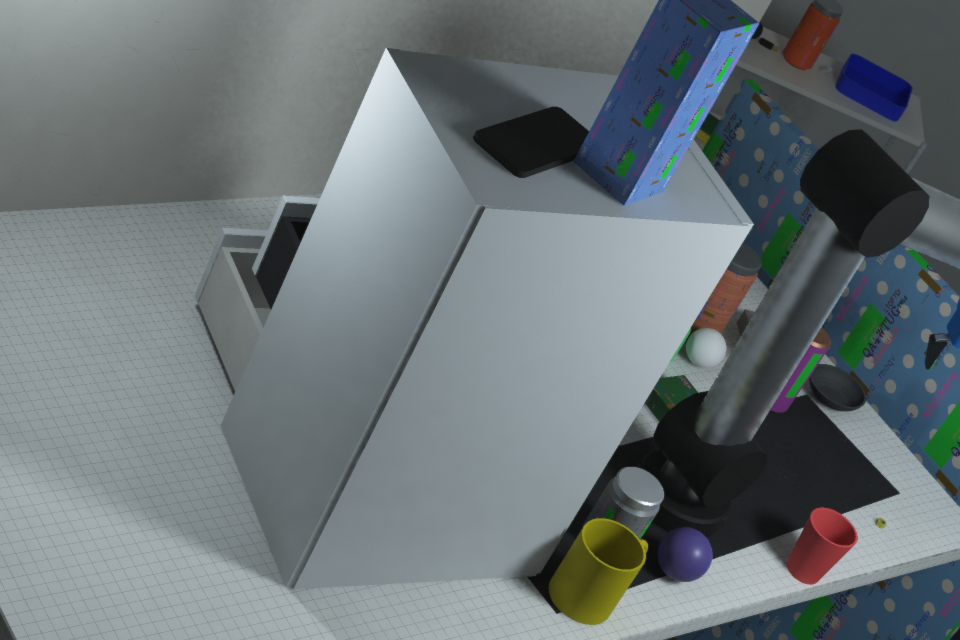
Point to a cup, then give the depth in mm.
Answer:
(821,545), 2404 mm

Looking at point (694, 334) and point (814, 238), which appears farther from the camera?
point (694, 334)

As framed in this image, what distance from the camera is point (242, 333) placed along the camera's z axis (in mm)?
2258

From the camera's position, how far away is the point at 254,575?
208.4 centimetres

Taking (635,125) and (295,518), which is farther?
(295,518)

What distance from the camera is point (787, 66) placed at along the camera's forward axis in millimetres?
3697

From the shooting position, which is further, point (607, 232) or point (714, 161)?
point (714, 161)

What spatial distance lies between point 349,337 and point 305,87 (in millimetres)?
627

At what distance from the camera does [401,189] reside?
6.226ft

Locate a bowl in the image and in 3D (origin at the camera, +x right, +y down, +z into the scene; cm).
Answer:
[836, 388], at (52.3, 10.0, 281.6)

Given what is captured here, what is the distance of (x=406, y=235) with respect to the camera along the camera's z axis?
1887 mm

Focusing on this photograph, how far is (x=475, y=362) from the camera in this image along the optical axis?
1935mm

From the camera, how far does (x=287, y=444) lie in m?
2.094

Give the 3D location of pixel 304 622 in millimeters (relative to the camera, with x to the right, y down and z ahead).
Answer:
(-188, 325, 2061)

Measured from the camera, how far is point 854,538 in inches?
95.53

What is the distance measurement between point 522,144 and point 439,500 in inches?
16.79

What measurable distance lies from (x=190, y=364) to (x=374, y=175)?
1.558 feet

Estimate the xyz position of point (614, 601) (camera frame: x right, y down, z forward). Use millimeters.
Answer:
(155, 325, 2219)

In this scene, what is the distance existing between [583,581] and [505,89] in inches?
23.25
